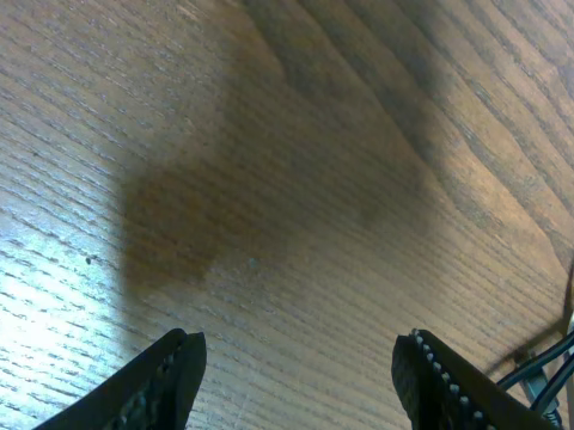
> Would pixel (2, 173) be farther from the viewpoint than pixel (238, 329)?
no
> Where along the depth axis is pixel (426, 354), counting from the camera?
Roughly 3.3 in.
> At what distance from the camera does pixel (117, 75) appear?
Approximately 4.2 in.
> From where the camera stands, is pixel (275, 357) or pixel (563, 354) closer?
Looks like pixel (275, 357).
> Pixel (26, 287): less than 6 in from camera?
yes
> Please compute the straight-line distance between pixel (117, 75) and pixel (238, 329).
It comes to 3.3 in.
> How far off is pixel (426, 354) from pixel (2, 173)?
It comes to 4.5 in.
> Not the pixel distance, the real one: how far is pixel (26, 287) from pixel (275, 357)?
Somewhere around 3.0 in.
